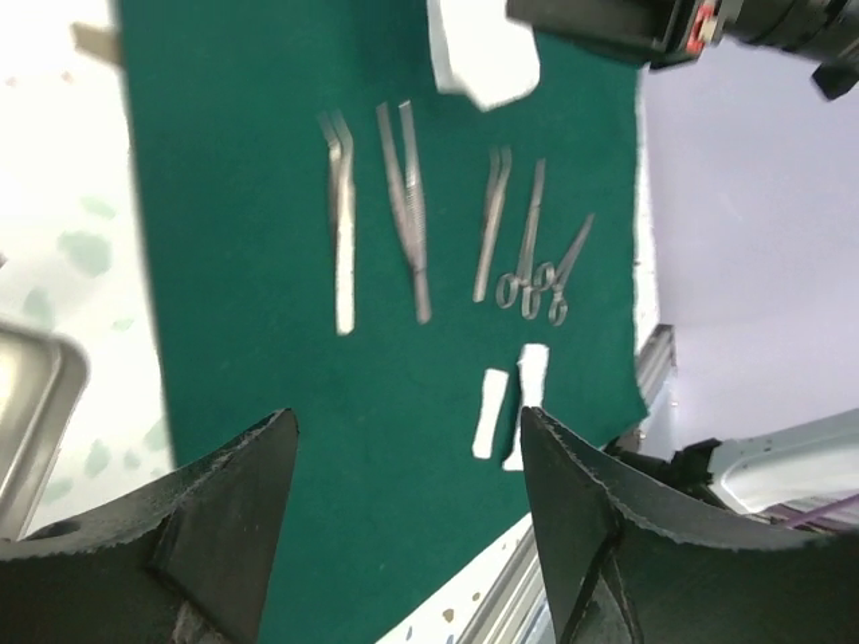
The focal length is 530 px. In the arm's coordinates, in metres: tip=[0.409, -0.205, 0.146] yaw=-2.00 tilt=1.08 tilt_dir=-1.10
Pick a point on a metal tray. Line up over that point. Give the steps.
Metal tray: at (43, 368)
Spot straight below the gripper: (191, 364)
Offset right in the picture ≈ -0.055 m
Offset up in the picture ≈ 0.005 m
Picture right, in the arm's axes = (cos(yaw), sin(yaw)) = (cos(-2.00), sin(-2.00)) = (-0.416, -0.909)
Picture up, in the arm's axes = (-sin(yaw), cos(yaw)) = (0.909, -0.416)
Move = offset right × picture right + offset up × picture up = -0.055 × (-0.416, -0.909) + 0.005 × (0.909, -0.416) = (0.027, 0.048) m
New position = tip + move = (0.409, -0.205) + (0.027, 0.048) = (0.436, -0.157) m
Distance to move = √(0.027² + 0.048²) = 0.055 m
Lined up to begin with (within 0.02 m)? 0.055 ≥ 0.02, so no
